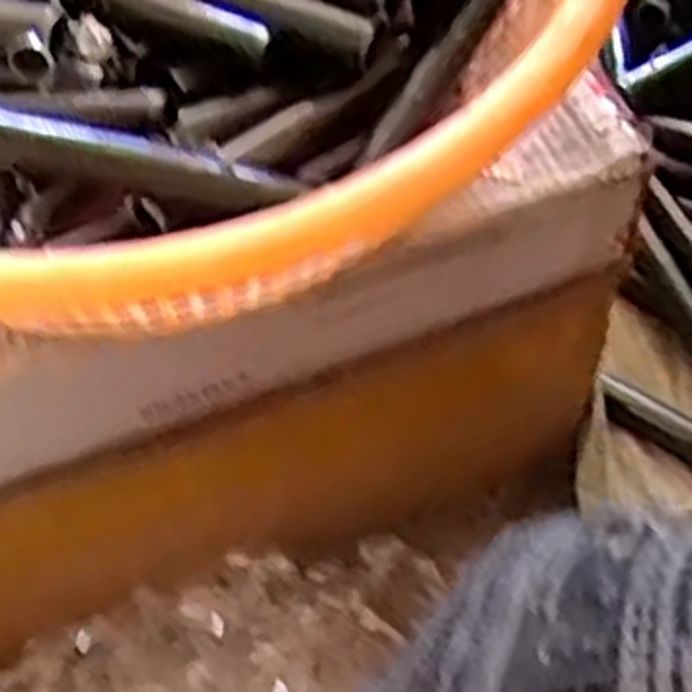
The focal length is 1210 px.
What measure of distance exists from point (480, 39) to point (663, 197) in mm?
333

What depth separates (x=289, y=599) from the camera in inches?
26.14

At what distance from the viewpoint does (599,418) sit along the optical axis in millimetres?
775

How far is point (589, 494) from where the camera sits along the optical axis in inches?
28.31

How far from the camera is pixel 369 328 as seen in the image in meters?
0.58

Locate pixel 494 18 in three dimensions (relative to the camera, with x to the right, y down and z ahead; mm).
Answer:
(63, -142, 533)

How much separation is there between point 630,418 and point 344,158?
34.2cm

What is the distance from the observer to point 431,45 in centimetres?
52.8

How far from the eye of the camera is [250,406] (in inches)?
23.05

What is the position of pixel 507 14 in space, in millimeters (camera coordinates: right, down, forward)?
(71, -147, 546)

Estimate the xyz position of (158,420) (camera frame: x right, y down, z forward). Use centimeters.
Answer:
(-8.7, 3.5, 55.8)

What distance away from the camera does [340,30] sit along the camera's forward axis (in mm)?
504

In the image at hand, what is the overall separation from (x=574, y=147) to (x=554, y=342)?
0.20m

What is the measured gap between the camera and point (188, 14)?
1.664 ft

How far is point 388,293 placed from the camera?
1.863 feet
